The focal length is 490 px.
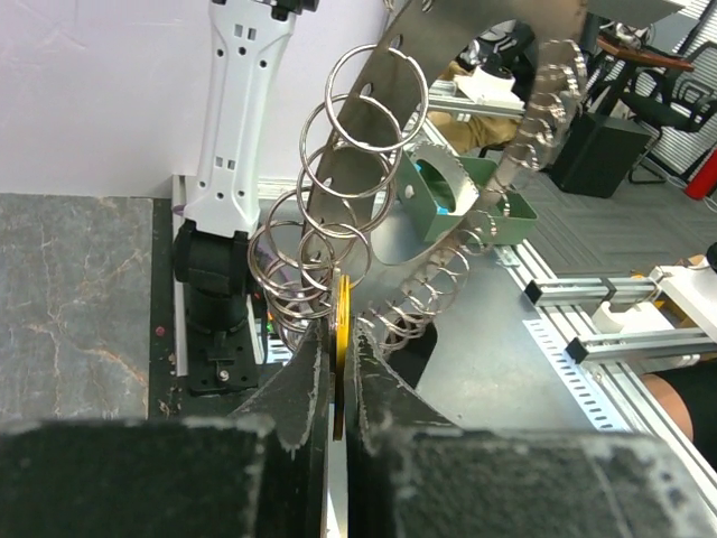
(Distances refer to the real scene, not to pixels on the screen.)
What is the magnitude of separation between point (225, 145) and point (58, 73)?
1.189 feet

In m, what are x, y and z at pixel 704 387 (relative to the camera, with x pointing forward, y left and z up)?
(0.731, -0.517, -0.177)

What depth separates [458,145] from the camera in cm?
142.6

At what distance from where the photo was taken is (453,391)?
56.7 cm

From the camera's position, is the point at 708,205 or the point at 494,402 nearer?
the point at 494,402

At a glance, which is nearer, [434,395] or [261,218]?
[434,395]

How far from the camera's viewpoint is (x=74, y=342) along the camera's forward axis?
491mm

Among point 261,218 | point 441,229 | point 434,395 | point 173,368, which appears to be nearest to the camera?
point 173,368

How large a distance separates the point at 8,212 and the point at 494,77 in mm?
1184

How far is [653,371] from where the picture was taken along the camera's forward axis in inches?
30.14

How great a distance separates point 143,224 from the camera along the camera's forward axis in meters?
0.66

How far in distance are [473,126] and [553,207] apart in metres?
1.70

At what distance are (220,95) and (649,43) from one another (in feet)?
12.75

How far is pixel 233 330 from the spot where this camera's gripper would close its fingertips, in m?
0.41

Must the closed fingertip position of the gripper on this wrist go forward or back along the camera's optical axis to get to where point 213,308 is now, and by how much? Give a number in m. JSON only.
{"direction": "forward", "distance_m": 0.359}

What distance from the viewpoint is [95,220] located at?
63.5 cm

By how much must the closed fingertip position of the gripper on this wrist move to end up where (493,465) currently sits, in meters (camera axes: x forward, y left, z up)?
(-0.117, -0.015, 0.006)

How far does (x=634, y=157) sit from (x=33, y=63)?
3.32 m

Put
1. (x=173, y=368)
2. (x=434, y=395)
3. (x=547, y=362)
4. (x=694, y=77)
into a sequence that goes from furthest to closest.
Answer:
(x=694, y=77) > (x=547, y=362) > (x=434, y=395) > (x=173, y=368)

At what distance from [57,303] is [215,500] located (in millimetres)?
588

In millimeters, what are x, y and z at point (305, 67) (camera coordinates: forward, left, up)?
(697, 77, 291)

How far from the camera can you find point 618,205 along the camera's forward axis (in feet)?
10.35

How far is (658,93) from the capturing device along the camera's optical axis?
3495 mm

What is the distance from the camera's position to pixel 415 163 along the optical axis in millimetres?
860

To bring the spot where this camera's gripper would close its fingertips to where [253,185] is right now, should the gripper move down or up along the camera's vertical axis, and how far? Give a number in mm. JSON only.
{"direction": "up", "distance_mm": 93}

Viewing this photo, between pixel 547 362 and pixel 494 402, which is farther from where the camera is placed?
pixel 547 362

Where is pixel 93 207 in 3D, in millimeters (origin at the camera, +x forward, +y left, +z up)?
(654, 366, 84)
